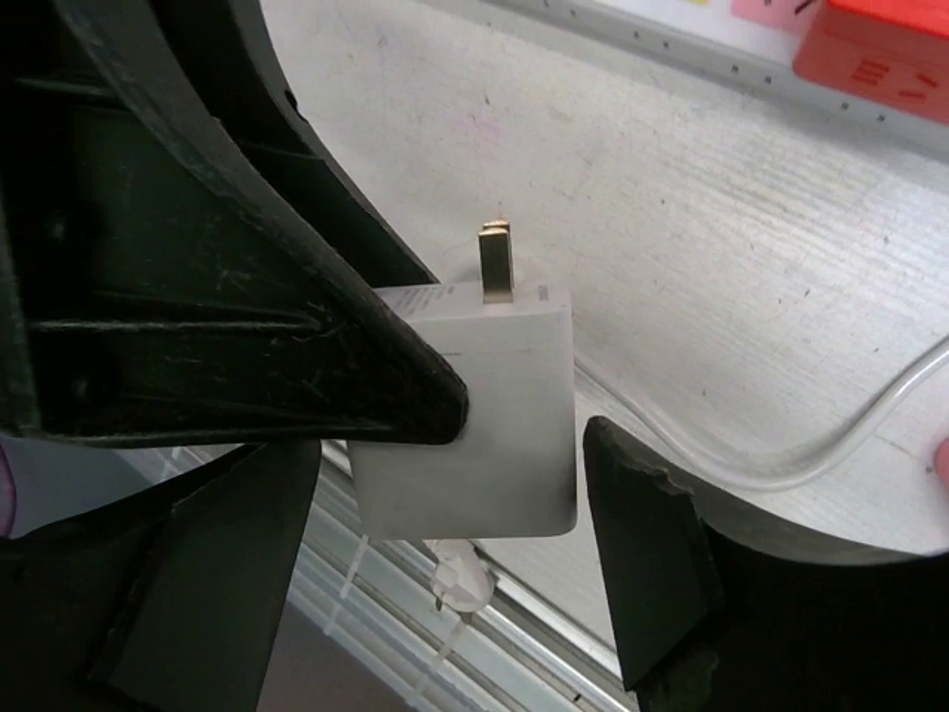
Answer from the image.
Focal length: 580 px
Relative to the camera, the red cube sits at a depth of 164 millimetres.
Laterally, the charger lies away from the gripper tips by 13 millimetres to the right.
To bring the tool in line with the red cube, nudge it right.
